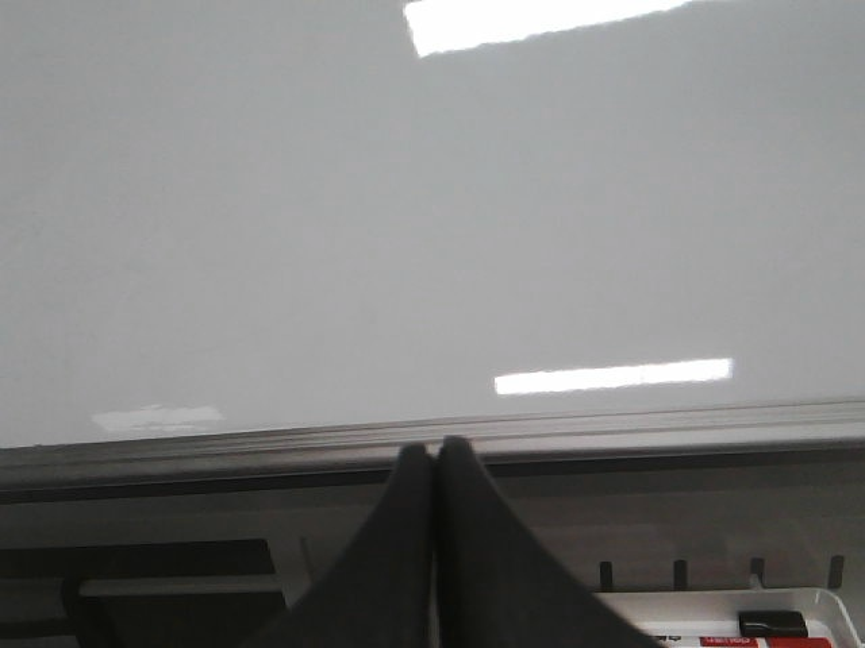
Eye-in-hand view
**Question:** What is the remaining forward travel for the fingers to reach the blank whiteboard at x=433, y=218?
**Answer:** 0.221 metres

